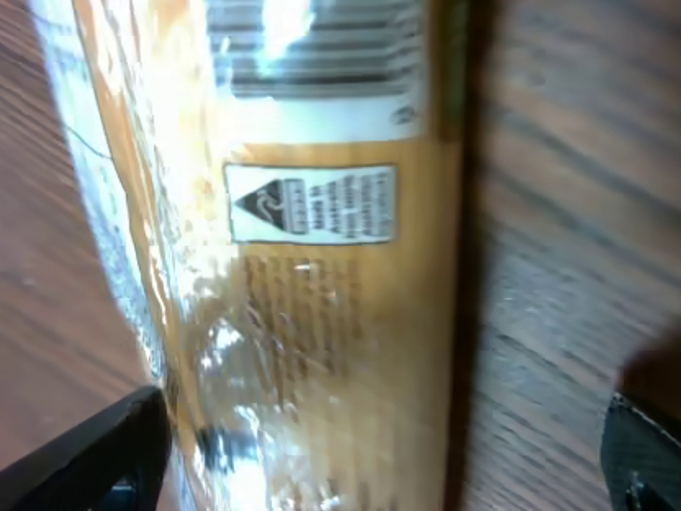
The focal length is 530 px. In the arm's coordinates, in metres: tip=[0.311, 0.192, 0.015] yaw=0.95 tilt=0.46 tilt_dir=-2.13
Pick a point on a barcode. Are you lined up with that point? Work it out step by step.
Barcode: pixel (313, 20)
Spot straight below the gripper: (382, 418)
Gap right in the picture: about -0.007 m
Gap up in the picture: about 0.067 m
Picture right, in the arm's axes = (cos(yaw), sin(yaw)) = (cos(0.95), sin(0.95)) = (0.582, 0.813)
Picture up, in the arm's axes = (-sin(yaw), cos(yaw)) = (-0.813, 0.582)
Move = gap right * picture right + gap up * picture up = -0.007 * (0.582, 0.813) + 0.067 * (-0.813, 0.582) = (-0.059, 0.033) m
Target = tip + move = (0.311, 0.192) + (-0.059, 0.033) = (0.252, 0.225) m
Length of the move = sqrt((-0.059)^2 + 0.033^2) = 0.068 m
Lined up (within 0.02 m)? 0.068 >= 0.02, so no
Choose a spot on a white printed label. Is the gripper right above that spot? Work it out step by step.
White printed label: pixel (298, 203)
Spot straight below the gripper: (382, 418)
Gap right in the picture: about -0.010 m
Gap up in the picture: about 0.043 m
Picture right, in the arm's axes = (cos(yaw), sin(yaw)) = (cos(0.95), sin(0.95)) = (0.582, 0.813)
Picture up, in the arm's axes = (-sin(yaw), cos(yaw)) = (-0.813, 0.582)
Move = gap right * picture right + gap up * picture up = -0.010 * (0.582, 0.813) + 0.043 * (-0.813, 0.582) = (-0.041, 0.017) m
Target = tip + move = (0.311, 0.192) + (-0.041, 0.017) = (0.270, 0.209) m
Length of the move = sqrt((-0.041)^2 + 0.017^2) = 0.044 m
Lined up (within 0.02 m)? 0.044 >= 0.02, so no
